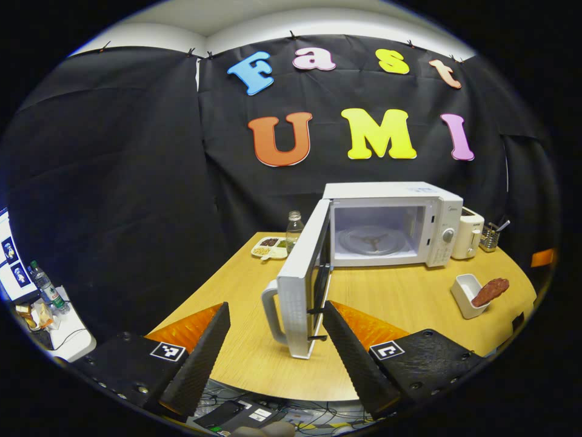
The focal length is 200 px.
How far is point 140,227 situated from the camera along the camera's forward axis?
1.976 ft

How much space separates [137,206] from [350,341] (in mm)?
821

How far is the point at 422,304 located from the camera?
0.330 meters

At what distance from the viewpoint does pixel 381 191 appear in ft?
1.595

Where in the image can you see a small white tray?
(464, 293)

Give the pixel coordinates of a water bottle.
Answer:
[293, 229]

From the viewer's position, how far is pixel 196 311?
0.374m

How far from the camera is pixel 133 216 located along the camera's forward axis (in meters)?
0.573

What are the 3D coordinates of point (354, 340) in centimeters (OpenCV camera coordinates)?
(3.7, 7.7, 8.4)

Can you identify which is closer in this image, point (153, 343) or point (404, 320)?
point (153, 343)

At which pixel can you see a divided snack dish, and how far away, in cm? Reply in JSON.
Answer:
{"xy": [267, 246], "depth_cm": 68.4}

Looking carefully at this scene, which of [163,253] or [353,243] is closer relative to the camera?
[353,243]

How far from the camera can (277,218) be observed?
0.896 metres

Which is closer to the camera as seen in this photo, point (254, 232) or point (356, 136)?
point (356, 136)

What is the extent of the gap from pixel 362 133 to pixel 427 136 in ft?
1.161

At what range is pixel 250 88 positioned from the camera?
2.463 feet

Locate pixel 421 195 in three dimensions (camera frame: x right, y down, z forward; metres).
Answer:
(0.329, -0.066, 0.407)

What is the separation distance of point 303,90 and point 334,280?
91.0 cm

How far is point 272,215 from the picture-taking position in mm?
896

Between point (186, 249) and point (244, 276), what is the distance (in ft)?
1.391

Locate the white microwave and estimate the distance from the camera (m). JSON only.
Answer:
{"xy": [442, 209], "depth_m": 0.377}
